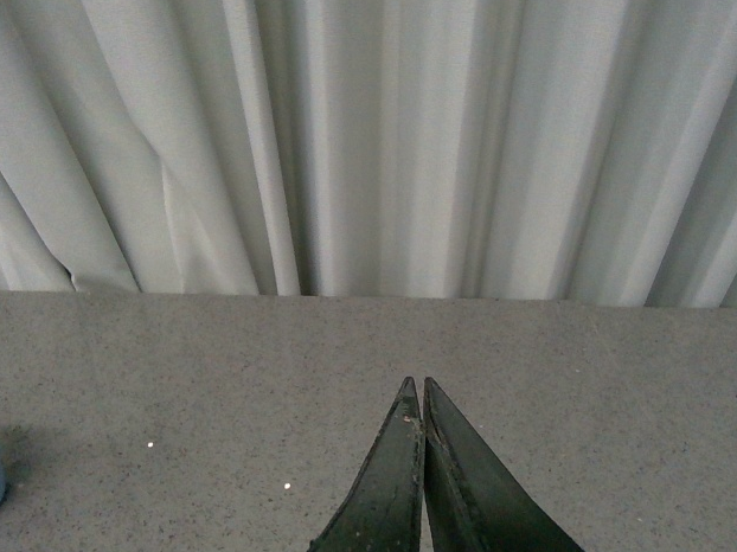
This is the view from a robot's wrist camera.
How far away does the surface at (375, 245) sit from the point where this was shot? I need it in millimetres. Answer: roughly 617 millimetres
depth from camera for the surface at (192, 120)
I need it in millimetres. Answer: roughly 477 millimetres
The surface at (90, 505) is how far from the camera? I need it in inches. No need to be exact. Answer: roughly 14 inches
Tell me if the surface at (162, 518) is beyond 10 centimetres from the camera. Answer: yes
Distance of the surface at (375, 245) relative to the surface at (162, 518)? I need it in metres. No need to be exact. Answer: roughly 0.38 metres
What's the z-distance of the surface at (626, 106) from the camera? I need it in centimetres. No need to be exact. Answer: roughly 52 centimetres
